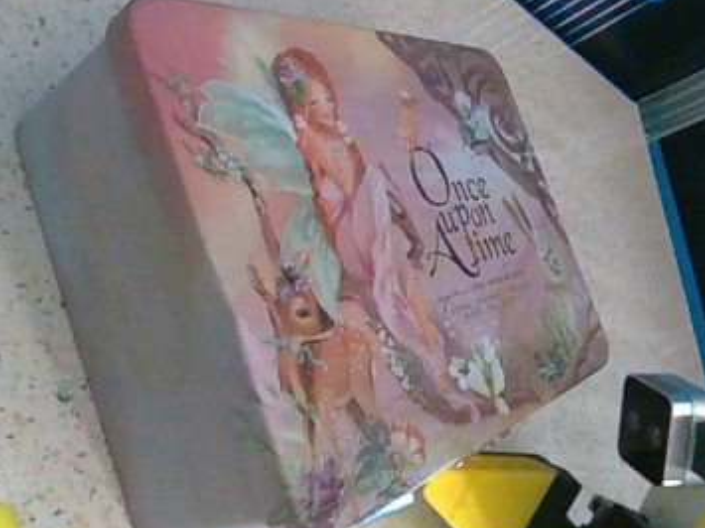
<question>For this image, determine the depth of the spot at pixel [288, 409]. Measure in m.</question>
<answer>I'd say 0.23 m.</answer>
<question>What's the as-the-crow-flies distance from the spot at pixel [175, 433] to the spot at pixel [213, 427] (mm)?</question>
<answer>19 mm</answer>
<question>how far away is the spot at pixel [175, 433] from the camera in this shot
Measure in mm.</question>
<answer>Its depth is about 244 mm.</answer>
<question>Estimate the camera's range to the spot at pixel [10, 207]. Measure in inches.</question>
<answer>11 in, roughly.</answer>
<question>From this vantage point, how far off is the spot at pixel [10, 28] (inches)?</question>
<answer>About 12 in.</answer>
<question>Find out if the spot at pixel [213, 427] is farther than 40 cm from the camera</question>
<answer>no</answer>
